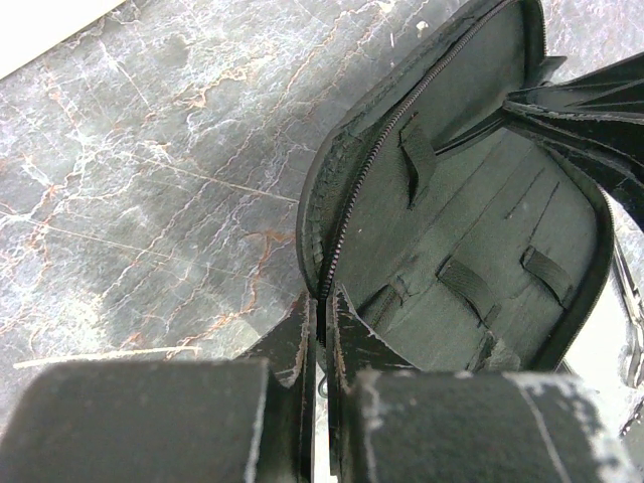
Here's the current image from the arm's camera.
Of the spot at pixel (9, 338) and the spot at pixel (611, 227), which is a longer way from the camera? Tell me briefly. the spot at pixel (611, 227)
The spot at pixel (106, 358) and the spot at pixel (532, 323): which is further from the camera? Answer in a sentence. I'd go with the spot at pixel (532, 323).
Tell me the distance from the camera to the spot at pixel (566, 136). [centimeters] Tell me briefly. Roughly 17.5 cm from the viewpoint.
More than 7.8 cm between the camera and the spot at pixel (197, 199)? yep
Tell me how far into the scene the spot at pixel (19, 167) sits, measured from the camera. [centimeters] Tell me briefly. Depth: 15.0 cm.
